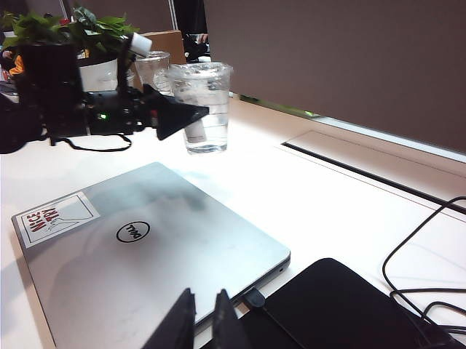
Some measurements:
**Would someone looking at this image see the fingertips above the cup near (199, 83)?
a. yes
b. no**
b.

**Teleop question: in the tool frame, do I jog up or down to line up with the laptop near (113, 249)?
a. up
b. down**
b.

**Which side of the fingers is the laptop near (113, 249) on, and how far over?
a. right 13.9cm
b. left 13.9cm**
b.

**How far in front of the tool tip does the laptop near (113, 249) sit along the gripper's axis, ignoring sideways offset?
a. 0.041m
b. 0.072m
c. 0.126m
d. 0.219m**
d.

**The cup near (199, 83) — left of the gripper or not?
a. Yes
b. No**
a.

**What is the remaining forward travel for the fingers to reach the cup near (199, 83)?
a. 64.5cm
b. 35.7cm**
b.

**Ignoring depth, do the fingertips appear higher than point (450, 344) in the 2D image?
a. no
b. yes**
b.

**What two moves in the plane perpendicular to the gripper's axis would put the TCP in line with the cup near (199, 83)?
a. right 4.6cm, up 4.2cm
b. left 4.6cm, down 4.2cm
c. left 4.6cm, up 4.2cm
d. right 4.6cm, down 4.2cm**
b.

